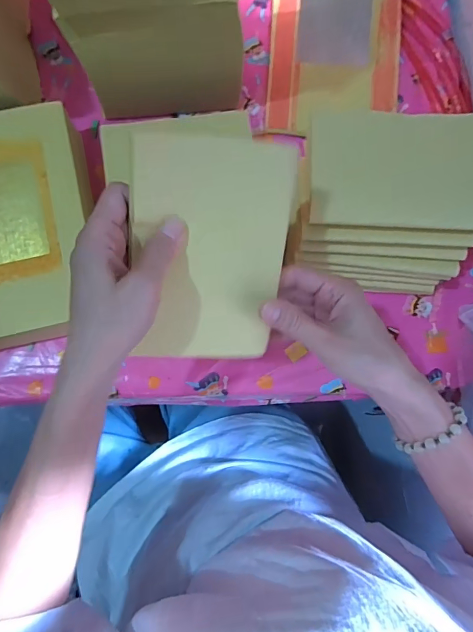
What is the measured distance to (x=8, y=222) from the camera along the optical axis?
1.284 feet

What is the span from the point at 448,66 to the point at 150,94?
1.198 ft

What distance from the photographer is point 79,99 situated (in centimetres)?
47.7

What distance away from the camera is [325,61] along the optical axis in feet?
1.644

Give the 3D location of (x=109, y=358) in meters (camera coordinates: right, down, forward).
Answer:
(-0.078, 0.026, 0.242)

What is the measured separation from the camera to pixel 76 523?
0.289 meters

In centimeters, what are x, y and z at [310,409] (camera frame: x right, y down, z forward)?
(14.2, 18.0, 76.2)

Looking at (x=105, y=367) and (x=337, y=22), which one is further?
(x=337, y=22)

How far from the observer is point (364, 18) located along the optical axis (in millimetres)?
507

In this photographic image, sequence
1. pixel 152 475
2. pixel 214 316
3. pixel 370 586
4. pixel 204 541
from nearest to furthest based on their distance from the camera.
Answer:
pixel 370 586 → pixel 214 316 → pixel 204 541 → pixel 152 475

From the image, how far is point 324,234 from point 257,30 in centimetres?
32.1

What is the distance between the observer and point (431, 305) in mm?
455

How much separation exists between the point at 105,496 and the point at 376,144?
574mm

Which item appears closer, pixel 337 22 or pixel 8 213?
pixel 8 213

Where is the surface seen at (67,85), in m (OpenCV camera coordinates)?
(-0.205, -0.278, 0.480)

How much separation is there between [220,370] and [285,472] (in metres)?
0.180

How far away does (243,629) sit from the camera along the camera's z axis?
9.13 inches

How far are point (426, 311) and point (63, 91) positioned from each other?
19.66 inches

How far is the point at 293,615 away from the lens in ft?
0.760

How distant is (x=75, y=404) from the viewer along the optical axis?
243mm

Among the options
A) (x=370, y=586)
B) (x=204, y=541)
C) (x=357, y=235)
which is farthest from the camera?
(x=204, y=541)

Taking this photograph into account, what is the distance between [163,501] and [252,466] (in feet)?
0.433

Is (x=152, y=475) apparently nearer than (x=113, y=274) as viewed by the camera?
No
